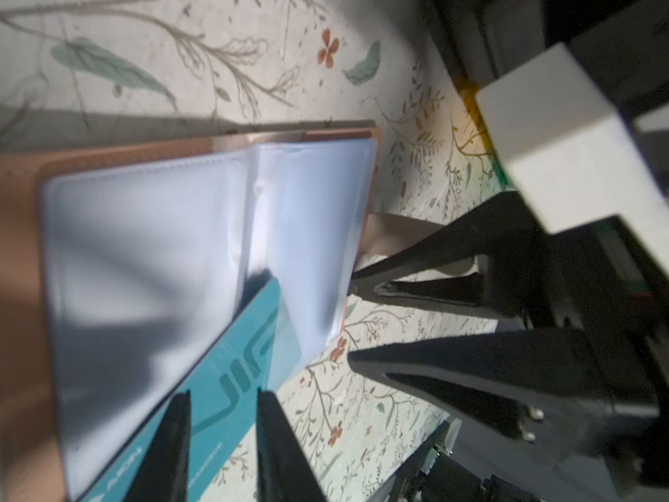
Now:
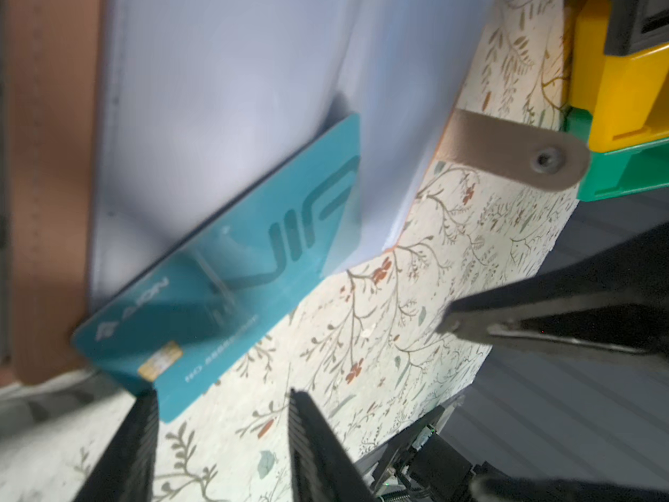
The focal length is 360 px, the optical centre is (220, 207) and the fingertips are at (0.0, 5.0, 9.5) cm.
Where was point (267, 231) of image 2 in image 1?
[218, 381]
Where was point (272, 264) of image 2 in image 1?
[227, 402]
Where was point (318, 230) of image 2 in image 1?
[261, 362]
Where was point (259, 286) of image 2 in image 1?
[218, 422]
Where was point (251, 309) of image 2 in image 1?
[214, 441]
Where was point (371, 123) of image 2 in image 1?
[286, 271]
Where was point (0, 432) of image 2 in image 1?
out of view
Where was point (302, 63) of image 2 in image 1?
[210, 282]
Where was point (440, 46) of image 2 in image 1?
[334, 200]
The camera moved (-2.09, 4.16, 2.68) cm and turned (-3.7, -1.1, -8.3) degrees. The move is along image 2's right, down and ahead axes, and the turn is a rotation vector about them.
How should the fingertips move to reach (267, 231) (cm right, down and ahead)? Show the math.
Same point in image 1: (218, 381)
Lens distortion: small, but non-square pixels can throw off triangulation
Estimated depth ≈ 9.1 cm
Right of the camera = (x - centre x) × depth / focal length = (267 - 220) × 9.1 / 360 = 1.2 cm
Down from the camera = (y - centre y) × depth / focal length = (231 - 207) × 9.1 / 360 = 0.6 cm
Offset = (right, down, depth) - fingertips = (1.2, 0.6, 9.1) - (0.0, 5.0, 9.5) = (1.2, -4.4, -0.4) cm
Between the fingers? no
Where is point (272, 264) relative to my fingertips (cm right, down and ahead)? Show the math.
Same point in image 1: (227, 402)
Lens distortion: small, but non-square pixels can throw off triangulation
Estimated depth ≈ 9.8 cm
Right of the camera = (x - centre x) × depth / focal length = (272 - 220) × 9.8 / 360 = 1.4 cm
Down from the camera = (y - centre y) × depth / focal length = (264 - 207) × 9.8 / 360 = 1.6 cm
Offset = (right, down, depth) - fingertips = (1.4, 1.6, 9.8) - (0.0, 5.0, 9.5) = (1.4, -3.4, 0.3) cm
Between the fingers? no
